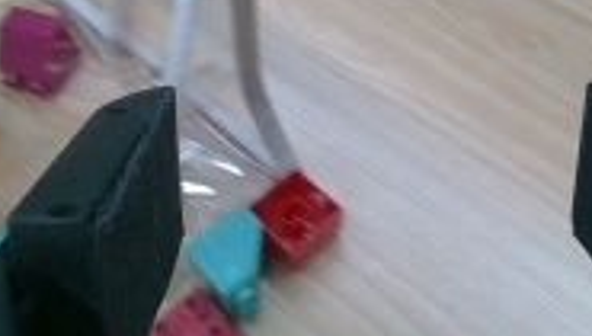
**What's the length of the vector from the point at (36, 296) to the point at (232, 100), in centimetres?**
~30.2 cm.

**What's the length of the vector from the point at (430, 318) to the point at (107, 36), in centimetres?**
~23.0 cm.

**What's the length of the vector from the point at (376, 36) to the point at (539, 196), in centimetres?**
~12.5 cm.

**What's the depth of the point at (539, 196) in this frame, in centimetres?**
~33.7 cm.

